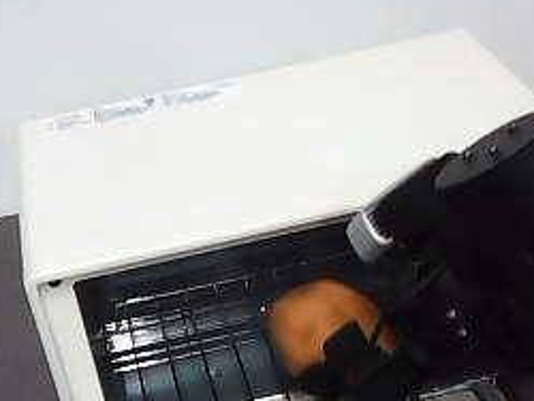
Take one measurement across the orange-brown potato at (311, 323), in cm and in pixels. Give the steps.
True size ~ 6.6 cm
Edge pixels: (274, 344), (364, 295)
Size in the image = sqrt((364 - 274)**2 + (344 - 295)**2) = 102 px
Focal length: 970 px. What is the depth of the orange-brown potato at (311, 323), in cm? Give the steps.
Distance from the camera = focal length * true size / size in the image = 970 * 6.6 / 102 = 62.8 cm
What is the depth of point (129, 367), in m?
0.742
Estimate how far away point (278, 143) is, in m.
0.646
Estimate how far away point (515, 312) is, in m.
0.465
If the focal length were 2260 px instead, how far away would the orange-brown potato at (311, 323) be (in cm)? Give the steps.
Distance from the camera = focal length * true size / size in the image = 2260 * 6.6 / 102 = 146.2 cm
